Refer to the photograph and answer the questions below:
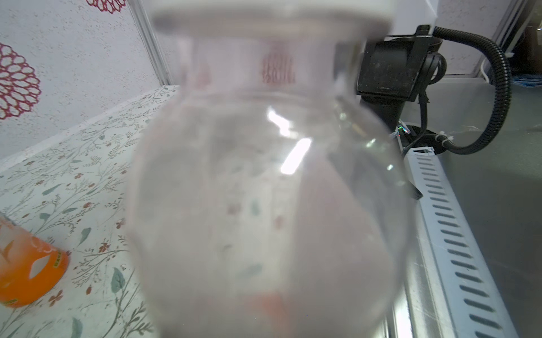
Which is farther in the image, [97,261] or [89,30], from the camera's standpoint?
[89,30]

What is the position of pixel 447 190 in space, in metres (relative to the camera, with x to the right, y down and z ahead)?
(0.238, 0.029, 0.238)

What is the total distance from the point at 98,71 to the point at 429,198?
0.880 meters

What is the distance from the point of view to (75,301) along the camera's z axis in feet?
0.671

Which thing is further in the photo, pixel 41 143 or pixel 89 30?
pixel 89 30

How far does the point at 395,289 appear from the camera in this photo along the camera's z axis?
0.559ft

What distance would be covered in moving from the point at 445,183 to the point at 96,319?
16.80 inches

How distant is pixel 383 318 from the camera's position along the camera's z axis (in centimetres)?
15.9

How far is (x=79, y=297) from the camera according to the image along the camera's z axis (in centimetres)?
20.7

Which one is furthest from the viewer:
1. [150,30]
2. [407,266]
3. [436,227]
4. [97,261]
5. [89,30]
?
[150,30]

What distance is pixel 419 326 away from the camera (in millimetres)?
153

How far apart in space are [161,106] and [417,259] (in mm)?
674

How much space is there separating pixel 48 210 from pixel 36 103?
1.224 ft

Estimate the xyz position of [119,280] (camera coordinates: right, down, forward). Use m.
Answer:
(-0.156, 0.122, 0.215)

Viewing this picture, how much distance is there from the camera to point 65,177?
0.383 m

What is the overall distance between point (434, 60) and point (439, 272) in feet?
0.734

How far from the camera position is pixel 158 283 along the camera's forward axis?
0.190 metres

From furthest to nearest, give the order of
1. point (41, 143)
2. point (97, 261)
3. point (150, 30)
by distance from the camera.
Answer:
point (150, 30), point (41, 143), point (97, 261)

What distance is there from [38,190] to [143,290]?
35.0 cm

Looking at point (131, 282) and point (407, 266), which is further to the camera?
point (131, 282)

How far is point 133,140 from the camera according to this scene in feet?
1.496

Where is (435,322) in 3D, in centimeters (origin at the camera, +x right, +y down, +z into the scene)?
(14.4, 11.8, 15.4)

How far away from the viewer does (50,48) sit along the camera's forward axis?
0.507 m
